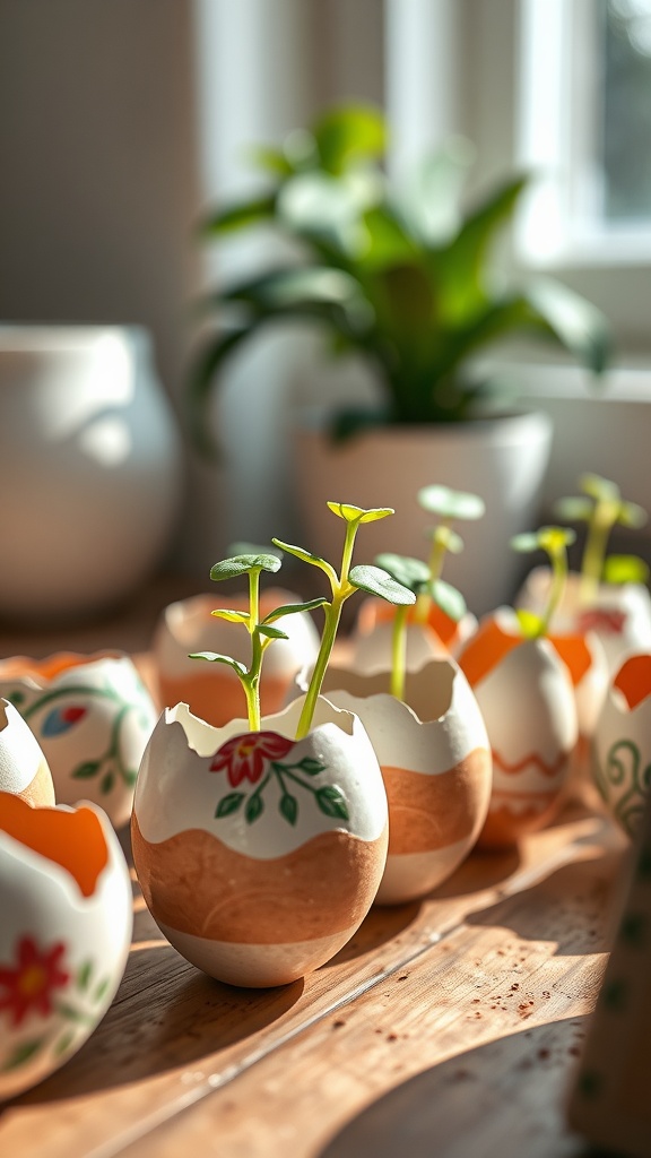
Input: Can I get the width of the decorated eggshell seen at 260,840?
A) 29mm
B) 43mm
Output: B) 43mm
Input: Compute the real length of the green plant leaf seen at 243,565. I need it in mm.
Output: 12mm
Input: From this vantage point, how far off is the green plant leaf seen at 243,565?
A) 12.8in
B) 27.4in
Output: A) 12.8in
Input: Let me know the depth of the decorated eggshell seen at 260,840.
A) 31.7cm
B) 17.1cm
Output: A) 31.7cm
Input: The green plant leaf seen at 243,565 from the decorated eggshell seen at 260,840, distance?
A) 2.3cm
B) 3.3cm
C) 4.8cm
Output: C) 4.8cm
